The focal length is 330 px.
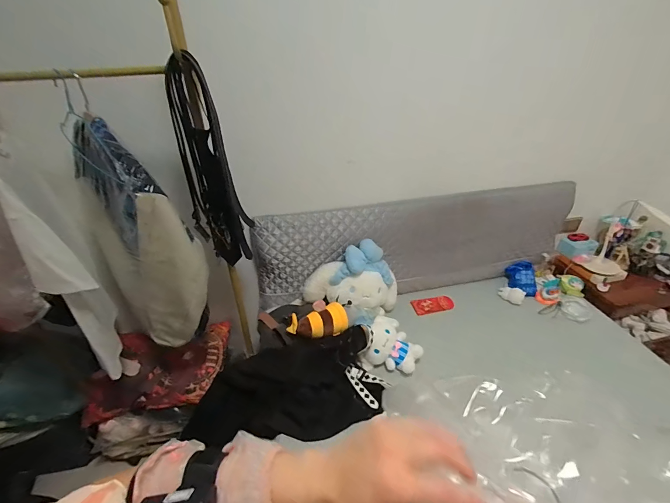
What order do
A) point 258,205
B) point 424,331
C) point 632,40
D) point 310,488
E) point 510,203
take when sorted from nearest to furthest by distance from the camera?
point 310,488 → point 258,205 → point 424,331 → point 510,203 → point 632,40

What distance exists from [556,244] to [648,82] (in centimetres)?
109.7

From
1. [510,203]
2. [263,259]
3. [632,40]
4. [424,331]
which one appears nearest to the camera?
[263,259]

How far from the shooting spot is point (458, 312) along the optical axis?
5.087 feet

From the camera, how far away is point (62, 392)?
4.092 ft

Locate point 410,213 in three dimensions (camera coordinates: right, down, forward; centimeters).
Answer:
(33.6, -17.2, 147.0)

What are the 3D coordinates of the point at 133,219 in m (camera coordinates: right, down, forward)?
(-0.513, -0.083, 0.838)

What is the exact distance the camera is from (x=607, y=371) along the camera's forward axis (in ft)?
4.59

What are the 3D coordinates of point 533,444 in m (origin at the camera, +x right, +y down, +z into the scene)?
(0.205, 0.199, 0.341)

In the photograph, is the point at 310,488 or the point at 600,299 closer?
the point at 310,488

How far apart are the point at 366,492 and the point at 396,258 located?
50.15 inches

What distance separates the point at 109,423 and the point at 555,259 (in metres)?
2.16

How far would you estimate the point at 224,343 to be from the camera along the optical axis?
1414 mm

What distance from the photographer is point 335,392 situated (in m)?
1.19

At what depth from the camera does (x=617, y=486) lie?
34.3cm

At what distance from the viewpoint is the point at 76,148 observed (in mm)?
885

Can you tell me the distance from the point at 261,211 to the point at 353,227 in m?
0.38

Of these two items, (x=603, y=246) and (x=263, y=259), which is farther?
(x=603, y=246)

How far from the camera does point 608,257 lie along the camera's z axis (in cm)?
172.1

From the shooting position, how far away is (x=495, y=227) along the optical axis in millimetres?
1674

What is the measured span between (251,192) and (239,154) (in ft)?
0.53

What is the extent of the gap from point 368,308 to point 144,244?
87.1 centimetres

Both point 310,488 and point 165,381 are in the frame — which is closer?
point 310,488
